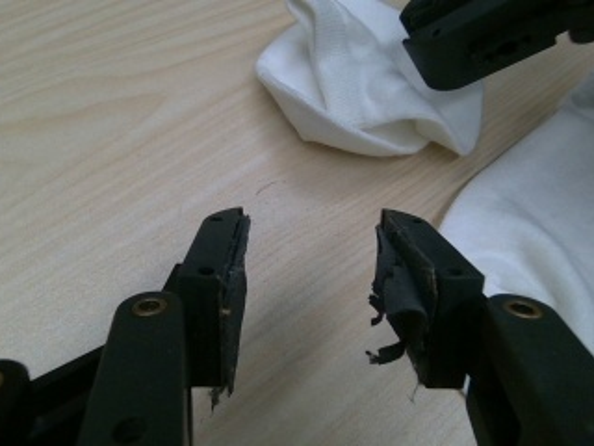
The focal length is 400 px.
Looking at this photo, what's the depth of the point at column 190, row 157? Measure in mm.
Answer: It's 149mm away.
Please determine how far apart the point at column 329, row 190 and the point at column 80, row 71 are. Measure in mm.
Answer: Best guess: 114mm.
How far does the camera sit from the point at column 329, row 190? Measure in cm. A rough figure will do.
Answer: Maybe 15cm.
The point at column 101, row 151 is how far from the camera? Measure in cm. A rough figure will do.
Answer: Somewhere near 15cm.
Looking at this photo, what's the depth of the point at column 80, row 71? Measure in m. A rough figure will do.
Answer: Approximately 0.16m.
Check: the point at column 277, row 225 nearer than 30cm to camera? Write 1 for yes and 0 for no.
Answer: 1
